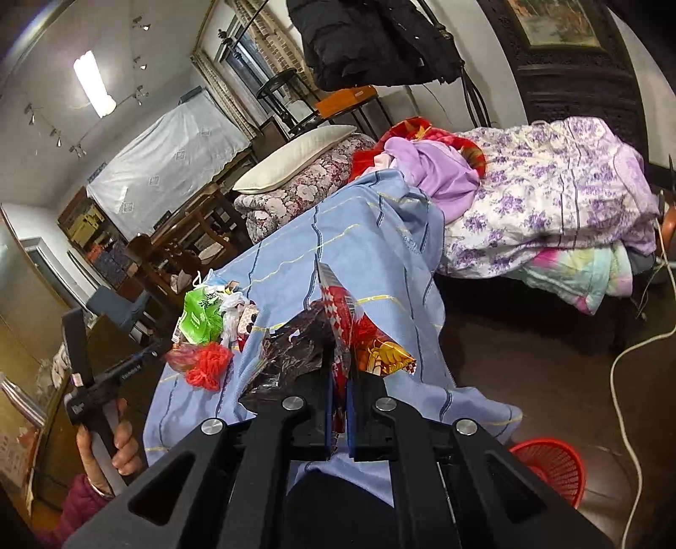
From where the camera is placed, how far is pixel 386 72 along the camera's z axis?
704 millimetres

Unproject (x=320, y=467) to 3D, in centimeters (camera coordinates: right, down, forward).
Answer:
(-1.9, 18.0, 21.7)

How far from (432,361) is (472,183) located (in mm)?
472

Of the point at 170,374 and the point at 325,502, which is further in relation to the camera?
the point at 170,374

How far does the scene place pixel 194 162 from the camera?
258.2cm

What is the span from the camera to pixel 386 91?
1.27 meters

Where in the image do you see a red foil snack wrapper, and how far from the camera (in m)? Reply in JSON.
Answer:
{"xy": [351, 330], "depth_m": 0.112}

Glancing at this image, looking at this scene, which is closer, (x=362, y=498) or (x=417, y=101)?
(x=362, y=498)

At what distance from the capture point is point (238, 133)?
108.58 inches

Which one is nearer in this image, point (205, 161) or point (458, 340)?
point (458, 340)

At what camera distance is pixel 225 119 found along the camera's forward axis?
2.62 metres

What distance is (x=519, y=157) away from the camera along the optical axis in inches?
23.29

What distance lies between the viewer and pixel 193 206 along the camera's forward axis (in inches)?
60.81

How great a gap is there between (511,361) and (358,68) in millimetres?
1001

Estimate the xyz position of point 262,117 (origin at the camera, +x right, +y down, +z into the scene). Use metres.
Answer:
(-0.887, -1.966, 2.436)

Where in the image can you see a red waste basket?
[549,469]

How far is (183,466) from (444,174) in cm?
68.0

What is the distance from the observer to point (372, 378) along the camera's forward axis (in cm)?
9.5

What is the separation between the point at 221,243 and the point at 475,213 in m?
1.12
